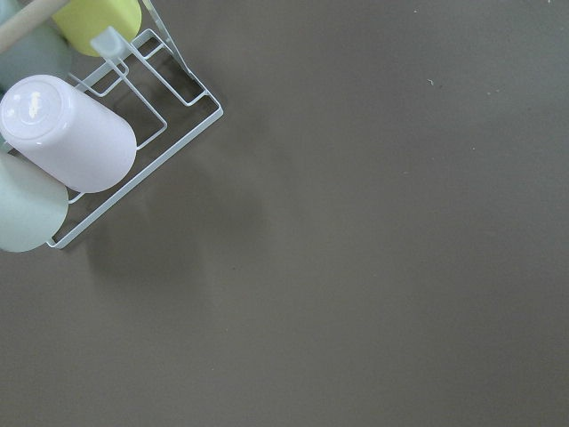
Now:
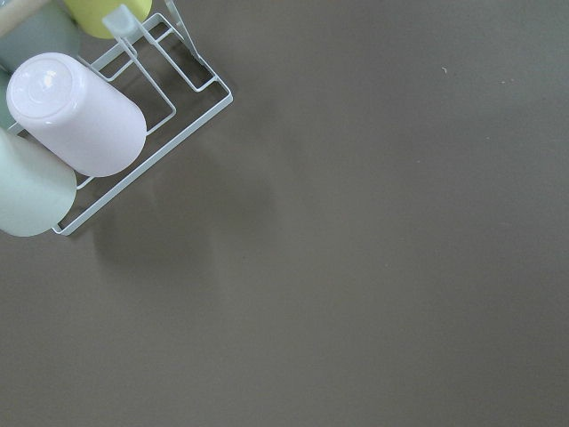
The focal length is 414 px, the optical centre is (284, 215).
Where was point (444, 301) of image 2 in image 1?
[431, 309]
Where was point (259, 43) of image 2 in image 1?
[248, 57]
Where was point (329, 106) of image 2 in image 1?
[317, 118]
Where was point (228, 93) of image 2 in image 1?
[219, 107]
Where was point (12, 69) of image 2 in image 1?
[5, 89]
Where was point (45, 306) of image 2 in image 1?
[40, 319]
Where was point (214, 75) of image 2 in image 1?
[204, 89]
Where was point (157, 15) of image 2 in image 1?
[148, 31]
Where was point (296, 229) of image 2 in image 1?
[286, 240]
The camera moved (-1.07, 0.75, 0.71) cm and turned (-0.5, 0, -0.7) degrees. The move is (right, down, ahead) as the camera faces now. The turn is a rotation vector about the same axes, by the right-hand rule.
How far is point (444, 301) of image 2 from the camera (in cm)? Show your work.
Same point in image 1: (431, 309)
Lens distortion: small
Corrected for the turn = (431, 309) rotated by (0.5, 0, 0.7) degrees = (430, 307)
Disparity in x = 430 - 444 = -14 px
Pixels from centre = 430 - 284 = 146 px
Depth = (focal length · move right - pixels from centre · move ahead) / disparity = (414 · (-1.07) - 146 · 0.71) / (-14) = (-442.98 - 103.66) / (-14) = -546.64 / (-14) = 39.0 cm
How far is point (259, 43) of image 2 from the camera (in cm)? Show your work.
Same point in image 1: (248, 57)
Lens distortion: small
Corrected for the turn = (248, 57) rotated by (0.5, 0, 0.7) degrees = (250, 52)
Disparity in x = 250 - 259 = -9 px, too small to triangulate
Depth by eye ≈ 45.6 cm
